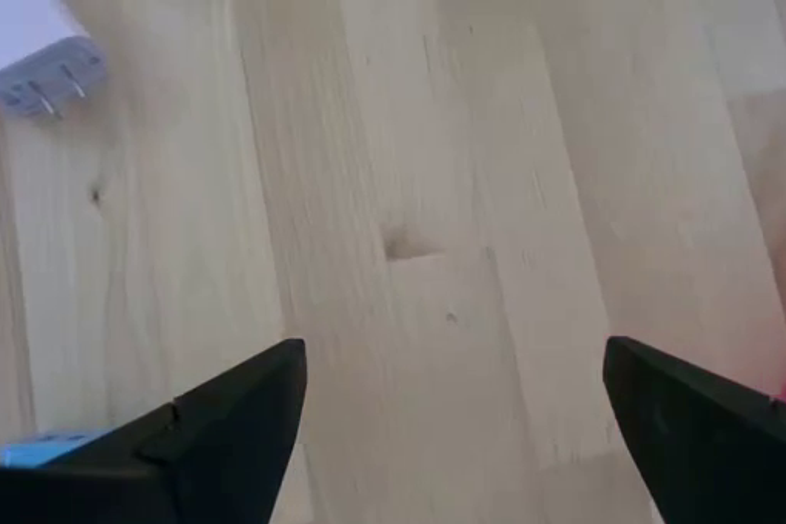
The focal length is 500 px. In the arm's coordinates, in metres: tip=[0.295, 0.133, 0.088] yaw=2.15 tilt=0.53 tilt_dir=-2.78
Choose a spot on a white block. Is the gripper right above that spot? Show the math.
White block: pixel (19, 56)
Going straight down, the gripper lands at: (408, 357)
Error right in the picture ≈ -0.143 m
Error up in the picture ≈ 0.104 m
Picture right, in the arm's axes = (cos(yaw), sin(yaw)) = (cos(2.15), sin(2.15)) = (-0.547, 0.837)
Picture up, in the arm's axes = (-sin(yaw), cos(yaw)) = (-0.837, -0.547)
Move = error right × picture right + error up × picture up = -0.143 × (-0.547, 0.837) + 0.104 × (-0.837, -0.547) = (-0.009, -0.177) m
New position = tip + move = (0.295, 0.133) + (-0.009, -0.177) = (0.286, -0.044) m
Distance to move = √((-0.009)² + (-0.177)²) = 0.177 m
Lined up (within 0.02 m)? 0.177 ≥ 0.02, so no
